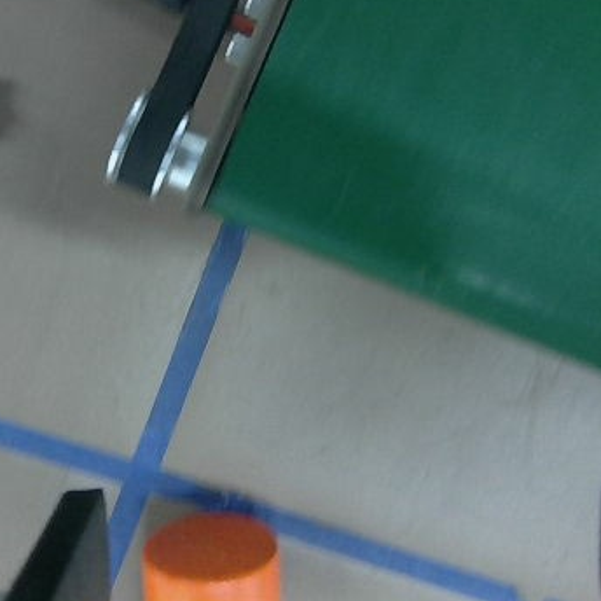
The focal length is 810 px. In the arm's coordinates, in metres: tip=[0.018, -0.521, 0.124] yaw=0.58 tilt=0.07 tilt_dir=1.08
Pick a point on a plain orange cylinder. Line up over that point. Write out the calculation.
Plain orange cylinder: pixel (212, 565)
Where the gripper would land: (299, 346)
Gap right in the image: about -0.033 m
Gap up in the image: about -0.062 m
Image right, in the arm's axes = (cos(yaw), sin(yaw)) = (cos(0.58), sin(0.58)) = (0.836, 0.548)
Image up, in the arm's axes = (-sin(yaw), cos(yaw)) = (-0.548, 0.836)
Move = gap right * image right + gap up * image up = -0.033 * (0.836, 0.548) + (-0.062) * (-0.548, 0.836) = (0.006, -0.070) m
Target = tip + move = (0.018, -0.521) + (0.006, -0.070) = (0.024, -0.591) m
Length of the move = sqrt(0.006^2 + (-0.070)^2) = 0.070 m
Lined up to begin with (within 0.02 m)? 0.070 >= 0.02, so no
